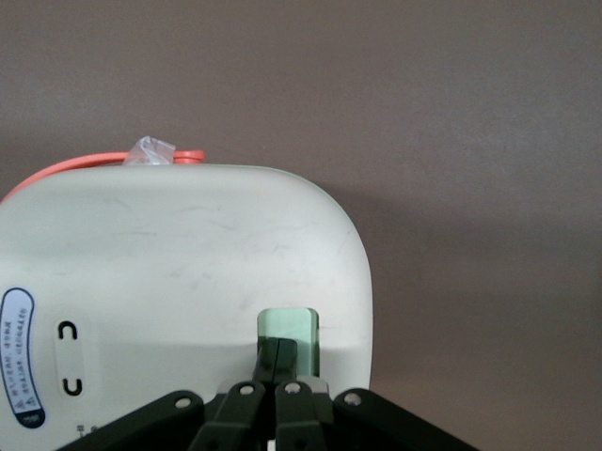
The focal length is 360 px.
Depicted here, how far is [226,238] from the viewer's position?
146 mm

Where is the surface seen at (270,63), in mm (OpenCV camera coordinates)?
(-30, -140, 309)

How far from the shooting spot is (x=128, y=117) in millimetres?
315

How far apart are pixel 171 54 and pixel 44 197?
8.30 inches

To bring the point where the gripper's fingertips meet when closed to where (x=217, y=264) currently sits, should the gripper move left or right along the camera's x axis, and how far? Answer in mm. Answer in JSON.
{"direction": "left", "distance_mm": 26}

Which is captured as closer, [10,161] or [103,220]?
[103,220]

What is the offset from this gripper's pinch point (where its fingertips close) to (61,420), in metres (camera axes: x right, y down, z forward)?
(-0.097, 0.032, 0.002)

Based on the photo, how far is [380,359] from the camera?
1.133ft

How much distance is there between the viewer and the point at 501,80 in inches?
12.20

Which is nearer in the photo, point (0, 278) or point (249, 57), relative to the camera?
point (0, 278)

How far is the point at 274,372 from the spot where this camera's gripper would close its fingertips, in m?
0.032

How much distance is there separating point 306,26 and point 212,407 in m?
0.300

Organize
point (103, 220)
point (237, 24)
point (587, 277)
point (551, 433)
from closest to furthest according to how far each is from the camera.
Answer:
1. point (103, 220)
2. point (237, 24)
3. point (587, 277)
4. point (551, 433)

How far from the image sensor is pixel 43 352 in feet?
0.497

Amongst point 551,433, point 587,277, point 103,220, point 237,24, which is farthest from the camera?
point 551,433

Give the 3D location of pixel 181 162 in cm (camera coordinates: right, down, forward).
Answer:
(-6.0, -3.1, 17.5)

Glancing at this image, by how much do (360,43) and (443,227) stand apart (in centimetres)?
17.7

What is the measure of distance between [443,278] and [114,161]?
283mm

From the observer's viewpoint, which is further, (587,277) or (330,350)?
(587,277)

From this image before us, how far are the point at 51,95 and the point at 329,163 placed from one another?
0.250 meters

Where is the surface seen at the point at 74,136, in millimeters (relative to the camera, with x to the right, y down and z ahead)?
(-204, -79, 317)

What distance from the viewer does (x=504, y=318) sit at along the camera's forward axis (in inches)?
13.37

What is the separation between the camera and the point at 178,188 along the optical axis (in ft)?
0.480

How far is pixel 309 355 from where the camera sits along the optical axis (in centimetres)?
15.2

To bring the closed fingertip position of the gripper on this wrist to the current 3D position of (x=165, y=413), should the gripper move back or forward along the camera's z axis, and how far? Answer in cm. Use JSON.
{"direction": "back", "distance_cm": 5.9}

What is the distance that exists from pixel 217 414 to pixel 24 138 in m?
0.341

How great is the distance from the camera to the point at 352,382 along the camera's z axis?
0.161 metres
